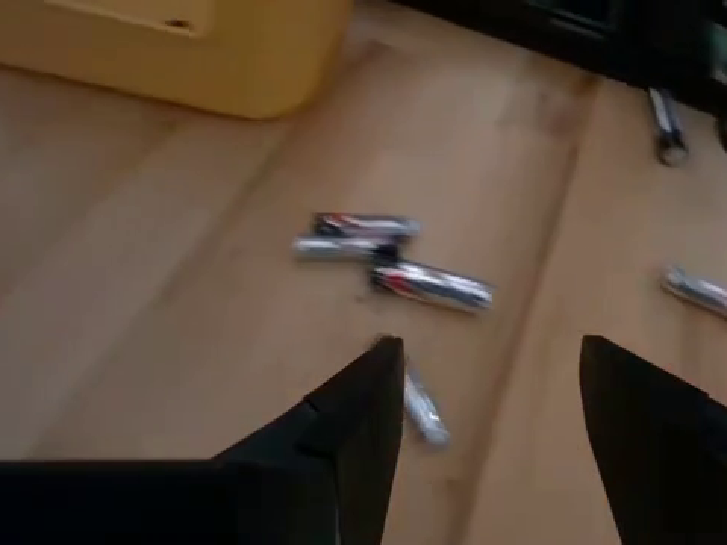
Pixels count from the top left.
To separate the black-and-silver battery at (668, 141) from the silvery battery at (436, 286) by inserting the gripper between them, on which side of the silvery battery at (436, 286) does it enter in the image, left or right?
Answer:
right
Viewed in portrait after an anticlockwise quarter-turn, does the black-and-silver battery at (668, 141) lie toward the bottom or top?
Answer:
top
To reach the yellow bin at (230, 58) from the image centre, should the gripper move towards or away from the image's left edge?
Answer:
towards
